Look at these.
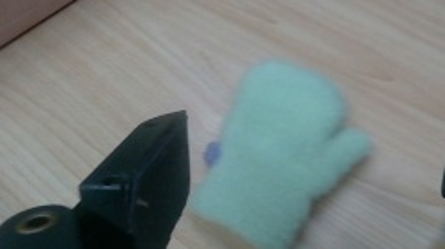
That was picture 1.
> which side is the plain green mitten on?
right
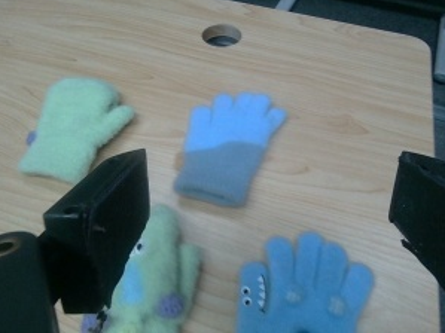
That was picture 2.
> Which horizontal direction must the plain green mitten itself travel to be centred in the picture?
right
